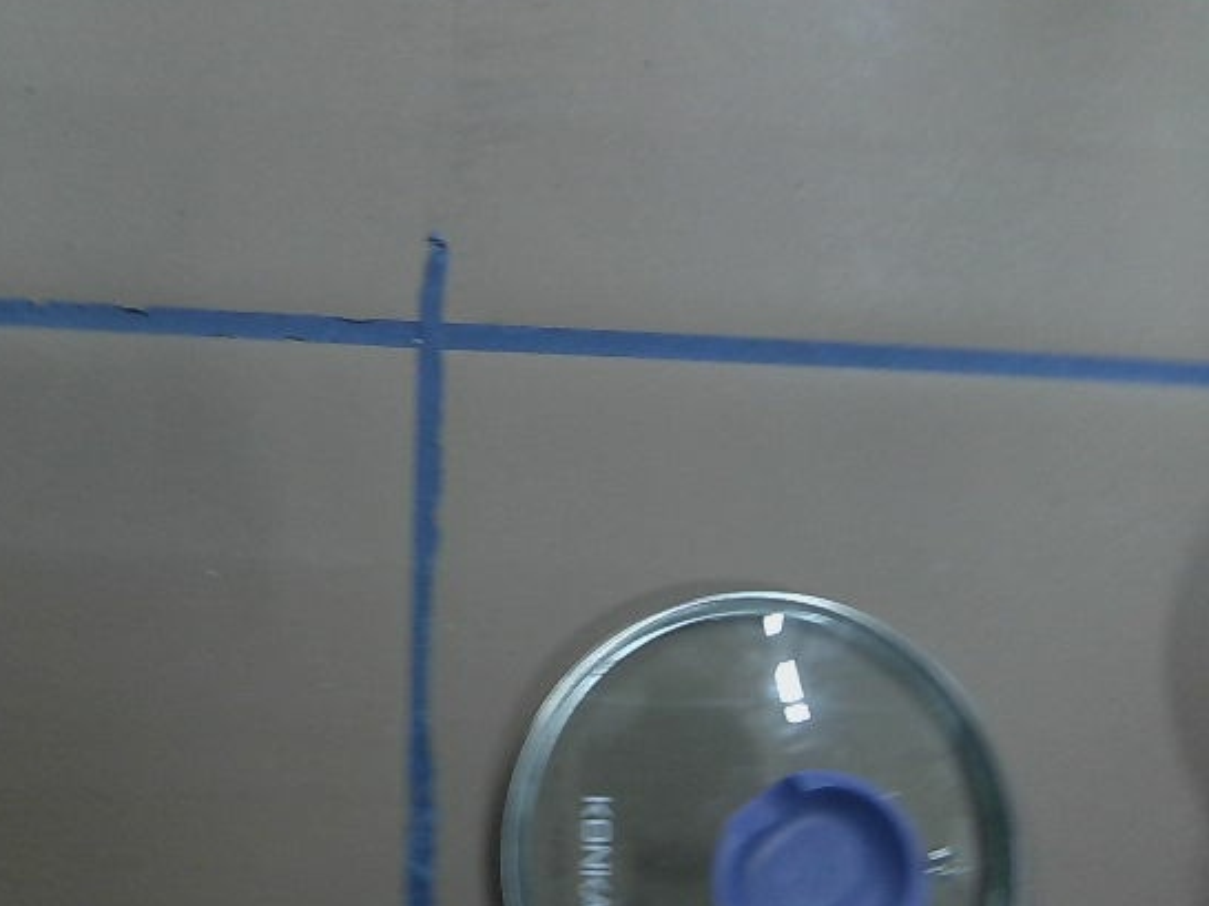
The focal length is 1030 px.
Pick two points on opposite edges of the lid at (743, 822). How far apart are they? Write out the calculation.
Real span ≈ 17.3 cm
Endpoints: (505, 822), (1008, 822)
Span in the image = 1008 − 505 = 503 px
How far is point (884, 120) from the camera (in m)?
0.393
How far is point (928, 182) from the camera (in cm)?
39.1
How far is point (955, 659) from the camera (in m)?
0.366
